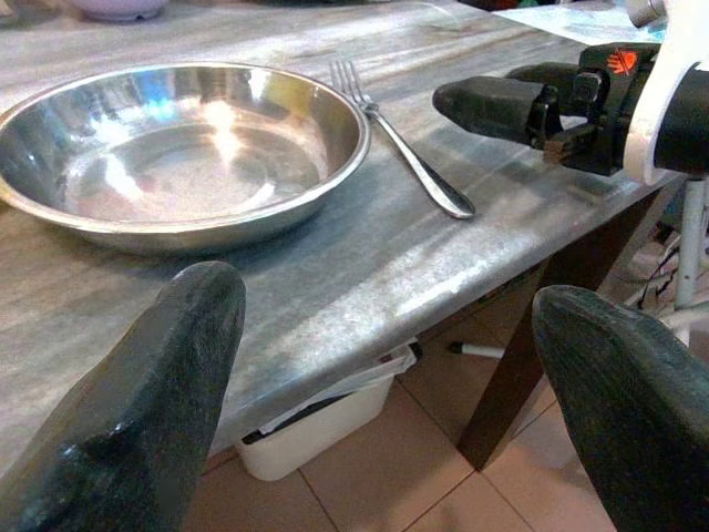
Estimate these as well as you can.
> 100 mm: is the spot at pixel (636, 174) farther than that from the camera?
yes
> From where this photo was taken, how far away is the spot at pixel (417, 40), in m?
0.428 m
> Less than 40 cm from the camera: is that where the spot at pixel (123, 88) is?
yes
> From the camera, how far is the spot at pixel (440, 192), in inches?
9.1 in
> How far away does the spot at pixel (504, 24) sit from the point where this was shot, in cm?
49.6 cm
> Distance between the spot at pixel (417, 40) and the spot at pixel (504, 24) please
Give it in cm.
13.6 cm
